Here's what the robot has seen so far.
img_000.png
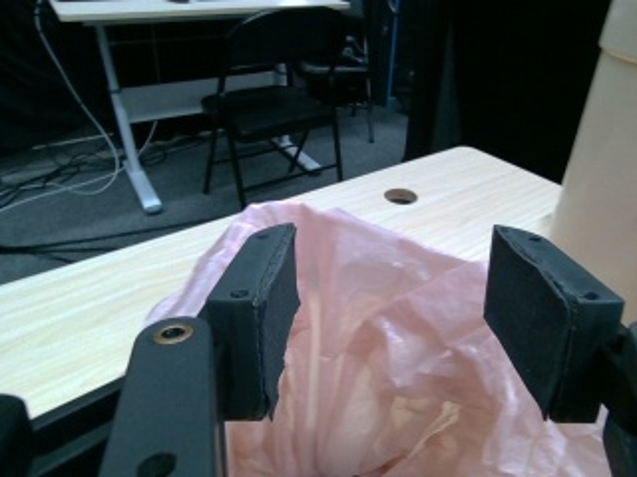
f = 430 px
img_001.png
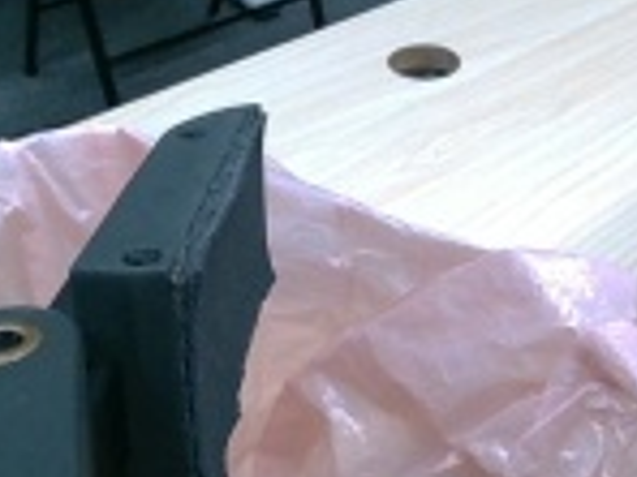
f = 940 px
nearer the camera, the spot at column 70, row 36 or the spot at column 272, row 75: The spot at column 272, row 75
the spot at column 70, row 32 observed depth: 2.05m
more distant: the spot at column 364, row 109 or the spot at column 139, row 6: The spot at column 139, row 6
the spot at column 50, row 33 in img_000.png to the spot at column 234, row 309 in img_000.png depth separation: 1.73m
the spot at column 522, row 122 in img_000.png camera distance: 1.47m
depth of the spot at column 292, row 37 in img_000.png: 1.35m
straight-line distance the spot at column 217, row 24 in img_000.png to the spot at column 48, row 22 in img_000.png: 0.65m
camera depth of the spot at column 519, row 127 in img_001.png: 0.57m
